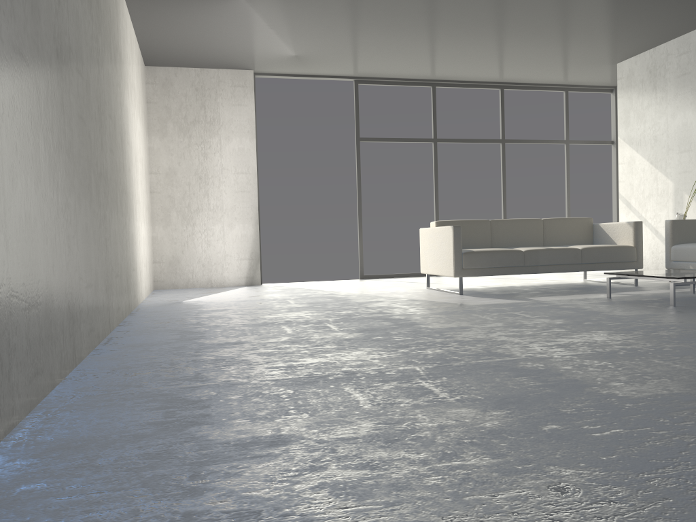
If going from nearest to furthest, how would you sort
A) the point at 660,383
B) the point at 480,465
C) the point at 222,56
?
the point at 480,465, the point at 660,383, the point at 222,56

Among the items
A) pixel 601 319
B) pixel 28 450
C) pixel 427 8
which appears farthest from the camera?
pixel 427 8

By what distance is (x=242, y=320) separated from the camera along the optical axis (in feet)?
12.6

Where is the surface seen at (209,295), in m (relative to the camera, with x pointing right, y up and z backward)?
(-1.34, -0.33, -5.86)

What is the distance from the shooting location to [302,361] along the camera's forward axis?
2471 millimetres

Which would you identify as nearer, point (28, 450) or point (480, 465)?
point (480, 465)

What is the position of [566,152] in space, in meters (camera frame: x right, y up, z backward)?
(2.97, 1.47, -8.18)

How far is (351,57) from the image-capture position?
6.61 metres

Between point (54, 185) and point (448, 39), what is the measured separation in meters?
4.85

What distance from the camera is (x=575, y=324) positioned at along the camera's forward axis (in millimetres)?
3257

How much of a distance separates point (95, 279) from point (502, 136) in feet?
20.3

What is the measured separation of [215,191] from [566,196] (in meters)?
4.69

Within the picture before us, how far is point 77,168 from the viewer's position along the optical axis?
267 centimetres

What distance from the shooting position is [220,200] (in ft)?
22.8

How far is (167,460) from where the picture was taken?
4.50 ft

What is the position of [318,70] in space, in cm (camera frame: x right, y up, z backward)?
(-35, 224, -707)

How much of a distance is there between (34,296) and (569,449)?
1618 mm

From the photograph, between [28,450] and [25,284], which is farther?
[25,284]

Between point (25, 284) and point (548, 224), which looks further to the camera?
point (548, 224)

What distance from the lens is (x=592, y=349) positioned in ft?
8.37

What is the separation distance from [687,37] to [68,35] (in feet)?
19.7

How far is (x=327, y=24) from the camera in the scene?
560 centimetres

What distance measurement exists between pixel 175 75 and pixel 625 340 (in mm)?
5723
